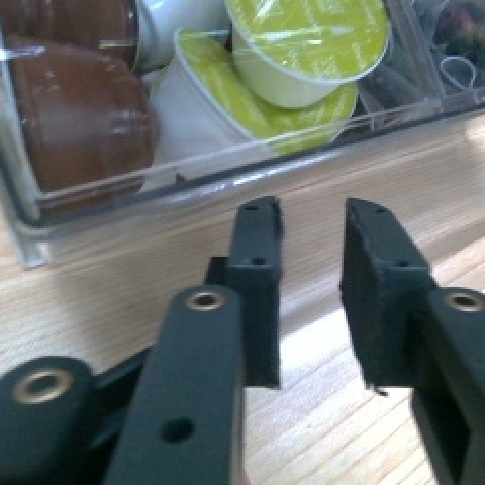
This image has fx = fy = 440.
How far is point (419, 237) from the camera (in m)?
0.220
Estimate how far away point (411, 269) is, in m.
0.082
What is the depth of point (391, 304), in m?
0.083
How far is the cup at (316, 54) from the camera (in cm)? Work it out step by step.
True size: about 4.6 cm
Opposite edges: (235, 54), (382, 54)
Size in the image = 382 - 235 = 147 px
Distance from the camera = focal length * true size / size in the image = 440 * 4.6 / 147 = 13.8 cm
